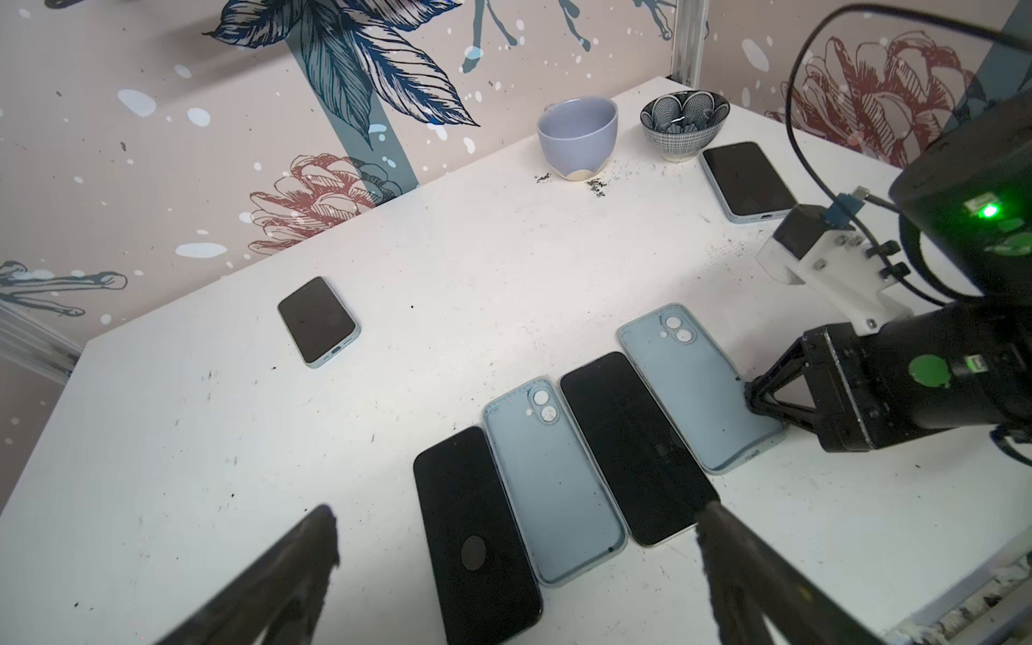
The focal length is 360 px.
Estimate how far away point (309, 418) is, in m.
0.399
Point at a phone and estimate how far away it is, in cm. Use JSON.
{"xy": [661, 487], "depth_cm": 28.4}
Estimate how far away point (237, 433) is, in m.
0.408
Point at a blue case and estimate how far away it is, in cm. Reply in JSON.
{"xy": [686, 370], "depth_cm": 34.0}
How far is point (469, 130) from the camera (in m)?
0.657
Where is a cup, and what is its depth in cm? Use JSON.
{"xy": [578, 122], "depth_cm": 56.3}
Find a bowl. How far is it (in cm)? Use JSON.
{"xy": [682, 119], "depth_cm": 54.6}
